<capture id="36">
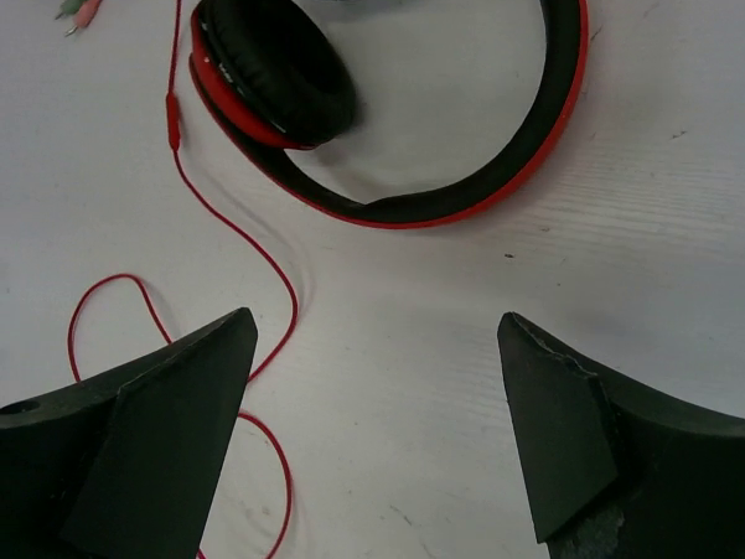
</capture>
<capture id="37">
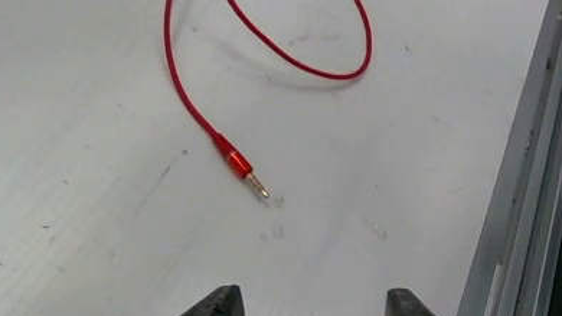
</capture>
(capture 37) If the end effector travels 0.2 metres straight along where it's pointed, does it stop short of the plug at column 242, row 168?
No.
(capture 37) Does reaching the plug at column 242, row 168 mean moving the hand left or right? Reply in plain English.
In the photo, the plug at column 242, row 168 is found to the left of the gripper.
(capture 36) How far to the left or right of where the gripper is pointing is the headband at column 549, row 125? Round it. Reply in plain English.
To line the gripper up with the headband at column 549, row 125, it needs to move 0.07 metres to the right.
